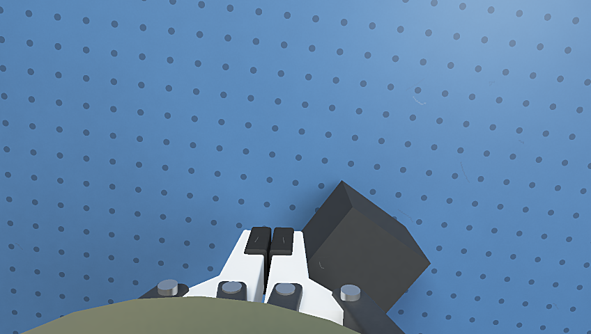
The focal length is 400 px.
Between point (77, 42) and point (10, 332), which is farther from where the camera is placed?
point (10, 332)

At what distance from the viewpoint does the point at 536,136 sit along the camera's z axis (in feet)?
0.583

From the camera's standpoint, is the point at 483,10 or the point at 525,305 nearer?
the point at 483,10

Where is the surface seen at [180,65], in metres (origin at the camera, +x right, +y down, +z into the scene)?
(-0.049, -0.044, 0.172)

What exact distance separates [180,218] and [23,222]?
2.92 inches

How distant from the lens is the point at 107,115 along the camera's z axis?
0.177 metres

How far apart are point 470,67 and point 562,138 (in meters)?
0.053

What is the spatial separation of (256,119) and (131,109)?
0.055 metres

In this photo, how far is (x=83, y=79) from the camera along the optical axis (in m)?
0.173

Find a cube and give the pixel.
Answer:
[361, 248]

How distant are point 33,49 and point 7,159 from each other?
0.171 feet

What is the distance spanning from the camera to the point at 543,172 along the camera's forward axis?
181 millimetres

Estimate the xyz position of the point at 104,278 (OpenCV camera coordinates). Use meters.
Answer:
(-0.093, 0.055, 0.195)

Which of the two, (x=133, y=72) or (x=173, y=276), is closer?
(x=133, y=72)

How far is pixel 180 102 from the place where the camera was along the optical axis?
175mm

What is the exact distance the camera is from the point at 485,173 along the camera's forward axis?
18.2cm

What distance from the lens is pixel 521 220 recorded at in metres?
0.187

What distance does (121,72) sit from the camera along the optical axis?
6.80 inches
